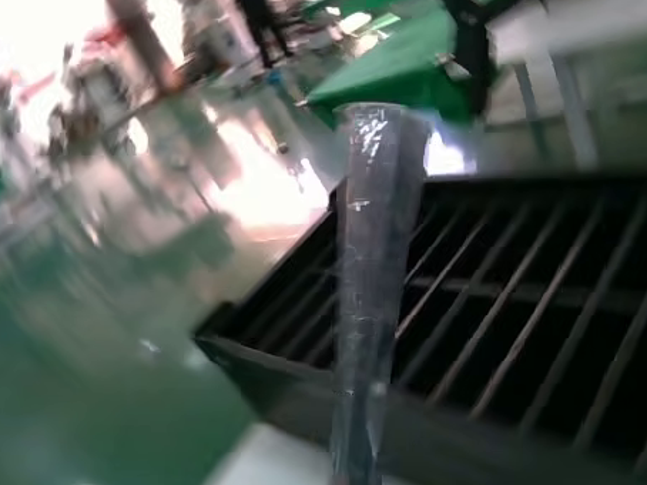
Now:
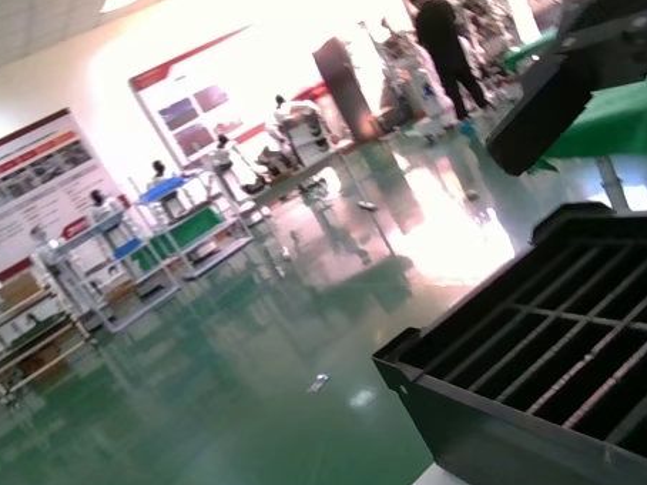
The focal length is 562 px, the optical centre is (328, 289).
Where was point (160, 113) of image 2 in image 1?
out of view
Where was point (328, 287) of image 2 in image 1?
[148, 251]
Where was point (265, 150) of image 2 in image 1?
[58, 108]
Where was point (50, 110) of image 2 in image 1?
out of view
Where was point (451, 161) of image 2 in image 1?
[261, 113]
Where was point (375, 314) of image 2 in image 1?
[200, 274]
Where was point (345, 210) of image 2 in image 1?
[157, 169]
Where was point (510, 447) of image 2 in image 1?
[320, 402]
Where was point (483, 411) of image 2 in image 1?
[291, 373]
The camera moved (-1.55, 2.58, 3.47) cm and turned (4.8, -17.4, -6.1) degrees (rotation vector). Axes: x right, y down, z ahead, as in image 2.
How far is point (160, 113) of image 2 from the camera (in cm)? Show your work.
In image 1: out of view, so can't triangulate
Depth ≈ 681.6 cm
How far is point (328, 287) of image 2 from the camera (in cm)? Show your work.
In image 1: (148, 251)
Lens distortion: small
With the camera's turn undone = (148, 251) rotated by (-4.8, 17.4, 6.1) degrees = (327, 290)
Parallax in y = 290 − 287 = 3 px, too small to triangulate
Depth ≈ 390.2 cm
